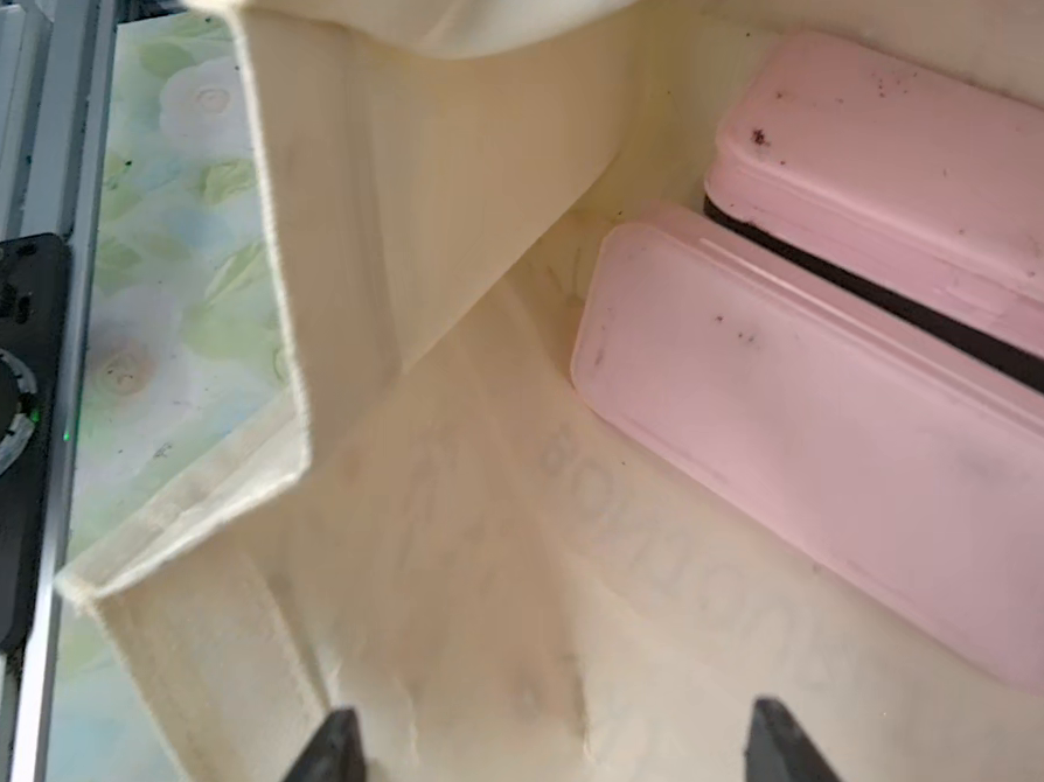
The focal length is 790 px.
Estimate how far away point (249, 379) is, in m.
0.39
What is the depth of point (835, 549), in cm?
26.8
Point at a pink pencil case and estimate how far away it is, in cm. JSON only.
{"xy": [1001, 521], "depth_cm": 23.4}
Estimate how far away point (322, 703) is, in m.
0.18
